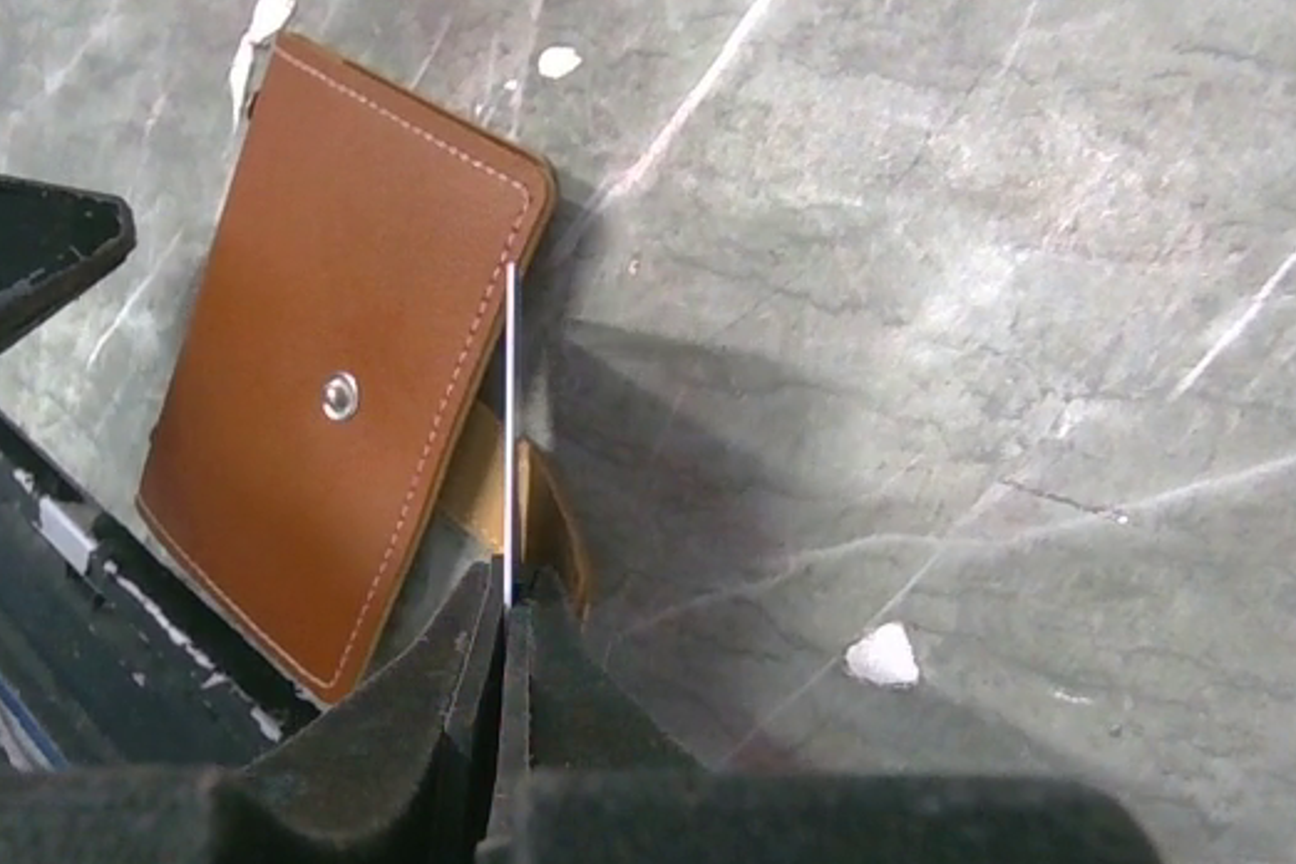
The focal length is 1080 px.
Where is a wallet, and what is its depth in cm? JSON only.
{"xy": [326, 430], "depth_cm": 18.9}
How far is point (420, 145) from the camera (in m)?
0.176
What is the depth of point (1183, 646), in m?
0.123
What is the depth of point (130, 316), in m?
0.262
